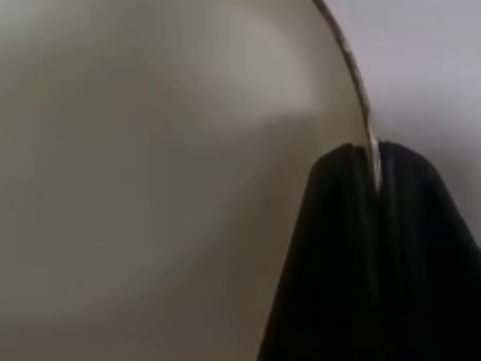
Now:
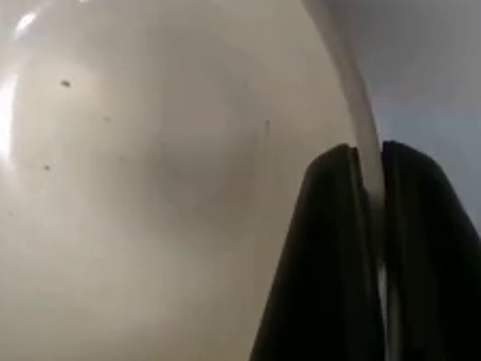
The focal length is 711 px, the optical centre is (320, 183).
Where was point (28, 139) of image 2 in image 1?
out of view
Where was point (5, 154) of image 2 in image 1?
out of view
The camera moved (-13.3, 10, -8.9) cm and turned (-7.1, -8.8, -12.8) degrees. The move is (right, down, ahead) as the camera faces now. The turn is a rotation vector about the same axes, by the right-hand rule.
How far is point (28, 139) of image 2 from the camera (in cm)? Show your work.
Match in image 1: out of view, so can't triangulate
Estimated depth ≈ 18.2 cm
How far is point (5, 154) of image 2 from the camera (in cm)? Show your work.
Match in image 1: out of view, so can't triangulate
Estimated depth ≈ 18.2 cm
